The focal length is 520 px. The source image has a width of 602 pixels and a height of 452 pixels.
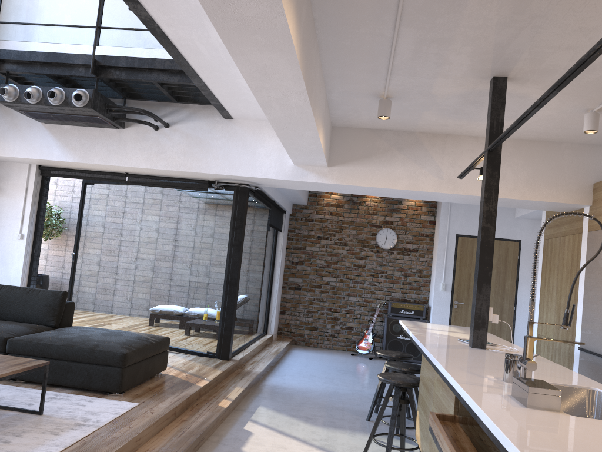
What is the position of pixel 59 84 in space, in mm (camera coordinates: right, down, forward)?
(-2637, -1629, 5683)

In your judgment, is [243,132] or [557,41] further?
[243,132]

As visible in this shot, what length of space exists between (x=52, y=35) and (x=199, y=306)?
327 cm

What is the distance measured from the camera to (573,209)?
18.1 feet

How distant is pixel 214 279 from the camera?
6174 mm

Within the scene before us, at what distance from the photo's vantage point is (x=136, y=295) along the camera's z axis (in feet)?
21.6

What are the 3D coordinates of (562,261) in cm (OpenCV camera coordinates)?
(291, 30, 580)

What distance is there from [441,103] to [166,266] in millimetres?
3812

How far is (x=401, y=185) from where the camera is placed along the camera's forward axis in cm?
541

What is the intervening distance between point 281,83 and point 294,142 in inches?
56.8

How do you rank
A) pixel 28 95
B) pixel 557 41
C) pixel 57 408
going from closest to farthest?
pixel 557 41 < pixel 57 408 < pixel 28 95

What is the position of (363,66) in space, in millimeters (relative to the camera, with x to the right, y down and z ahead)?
(463, -1236, 3858)

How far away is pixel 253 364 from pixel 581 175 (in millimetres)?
4214

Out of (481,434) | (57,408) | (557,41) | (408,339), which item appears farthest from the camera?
(408,339)

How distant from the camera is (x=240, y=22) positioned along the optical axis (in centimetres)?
237

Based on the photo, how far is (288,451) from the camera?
383 cm

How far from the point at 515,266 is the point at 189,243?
512cm

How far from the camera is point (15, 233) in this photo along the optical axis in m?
6.25

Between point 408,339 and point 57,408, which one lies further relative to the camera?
point 408,339

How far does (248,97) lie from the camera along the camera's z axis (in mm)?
4855

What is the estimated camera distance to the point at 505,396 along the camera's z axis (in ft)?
6.98

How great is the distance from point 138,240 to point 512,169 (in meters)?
4.51

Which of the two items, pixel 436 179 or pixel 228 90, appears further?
pixel 436 179
